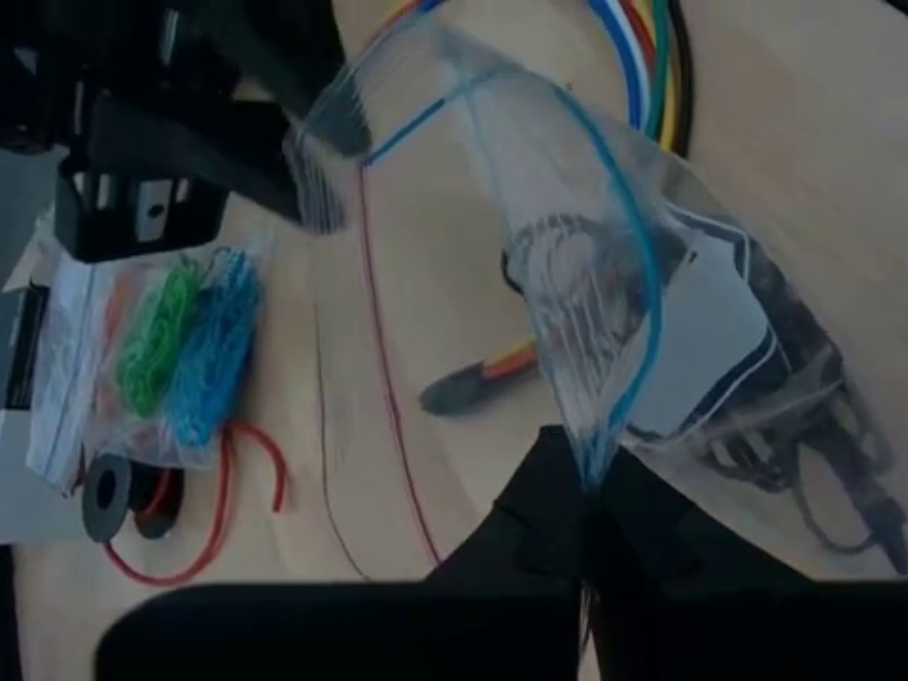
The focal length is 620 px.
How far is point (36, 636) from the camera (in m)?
0.497
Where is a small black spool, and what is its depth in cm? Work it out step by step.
Pixel: (122, 481)
Edges: (85, 494), (177, 512)
Size in the image = √((177 − 85)² + (512 − 494)²) = 94 px
True size ≈ 6.3 cm
Depth = focal length × true size / size in the image = 620 × 6.3 / 94 = 41.6 cm
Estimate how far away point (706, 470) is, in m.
0.219
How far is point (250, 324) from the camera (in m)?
0.386
